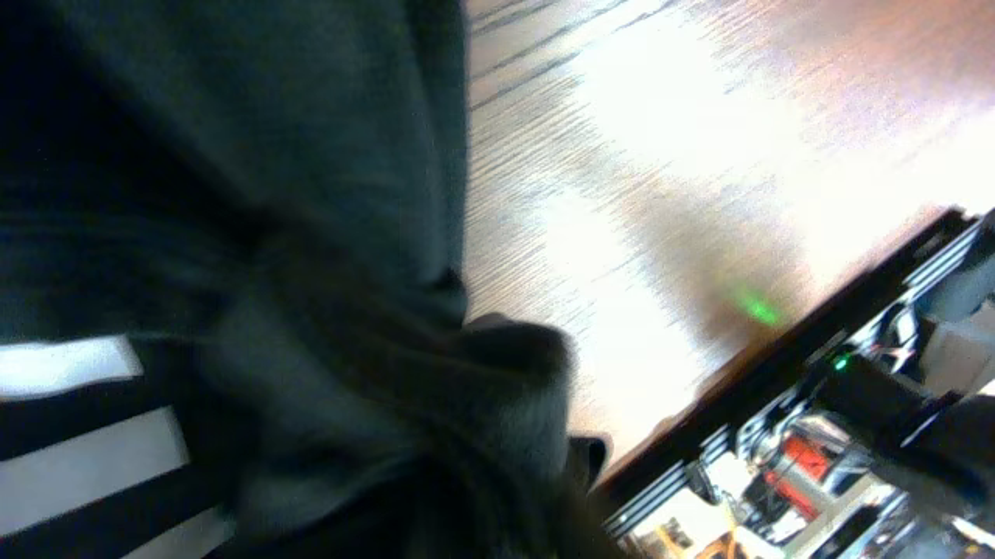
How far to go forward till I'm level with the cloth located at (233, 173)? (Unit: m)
To be level with the cloth located at (233, 173), the gripper must still advance 0.057 m.
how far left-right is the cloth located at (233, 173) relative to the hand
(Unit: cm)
For the fingers to line up with the cloth located at (233, 173), the hand should shift 6.7 cm left.
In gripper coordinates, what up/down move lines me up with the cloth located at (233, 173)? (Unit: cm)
For the arm to point straight at the cloth located at (233, 173), its up/down shift in the gripper frame is 4.0 cm up.
